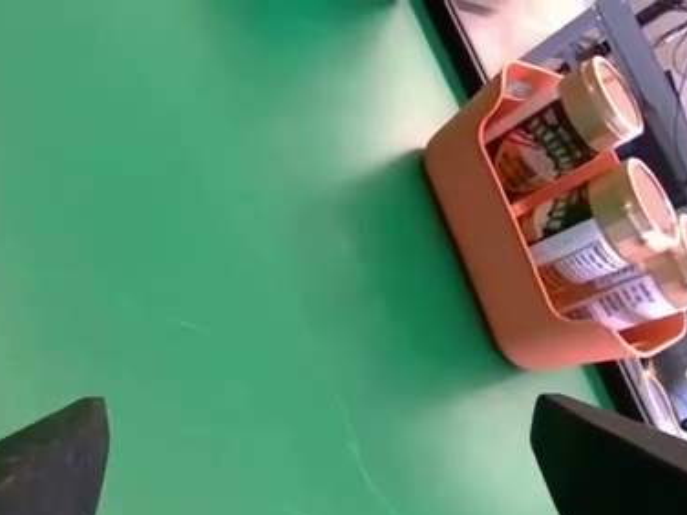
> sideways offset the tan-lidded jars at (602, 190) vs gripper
About 188 millimeters to the right, I think.
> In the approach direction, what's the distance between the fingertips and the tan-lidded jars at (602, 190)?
The tan-lidded jars at (602, 190) is 261 millimeters ahead.
